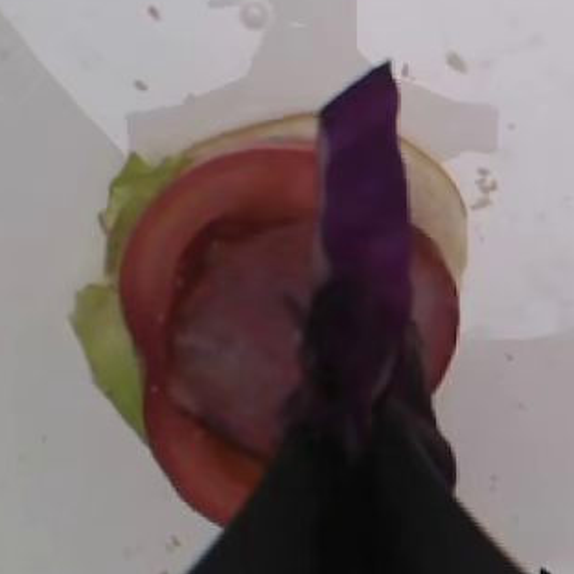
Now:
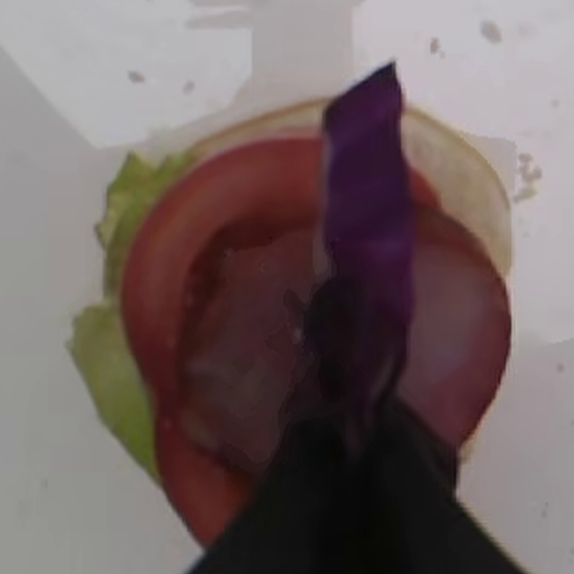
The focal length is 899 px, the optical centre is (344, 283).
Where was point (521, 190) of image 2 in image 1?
[478, 200]
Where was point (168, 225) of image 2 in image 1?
[164, 217]
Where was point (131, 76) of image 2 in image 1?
[136, 84]
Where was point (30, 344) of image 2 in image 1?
[36, 314]
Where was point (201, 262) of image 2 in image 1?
[191, 251]
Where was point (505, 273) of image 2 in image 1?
[457, 274]
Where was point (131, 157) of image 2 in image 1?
[133, 156]
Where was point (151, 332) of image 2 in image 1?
[145, 309]
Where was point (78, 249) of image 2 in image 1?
[82, 231]
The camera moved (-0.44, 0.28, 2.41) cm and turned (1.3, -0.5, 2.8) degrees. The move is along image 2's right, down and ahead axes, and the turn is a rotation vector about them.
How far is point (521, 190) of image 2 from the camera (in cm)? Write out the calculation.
Match in image 1: (478, 200)
Lens distortion: small
With the camera's turn undone = (478, 200) rotated by (-1.3, 0.5, -2.8) degrees = (482, 214)
Shift in x = 482 - 521 = -39 px
Pixels from centre = 482 - 344 = 138 px
Depth = (focal length * move right - pixels from centre * move ahead) / shift = (899 * (-0.44) - 138 * 2.41) / (-39) = (-395.56 - 332.58) / (-39) = -728.14 / (-39) = 18.7 cm
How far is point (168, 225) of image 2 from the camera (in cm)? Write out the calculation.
Match in image 1: (164, 217)
Lens distortion: small
With the camera's turn undone = (164, 217) rotated by (-1.3, 0.5, -2.8) degrees = (170, 246)
Shift in y = 246 - 225 = 21 px
Pixels from centre = 246 - 283 = -37 px
Depth = (focal length * move down - pixels from centre * move ahead) / shift = (899 * 0.28 - (-37) * 2.41) / 21 = (251.72 - (-89.17)) / 21 = 340.89 / 21 = 16.2 cm
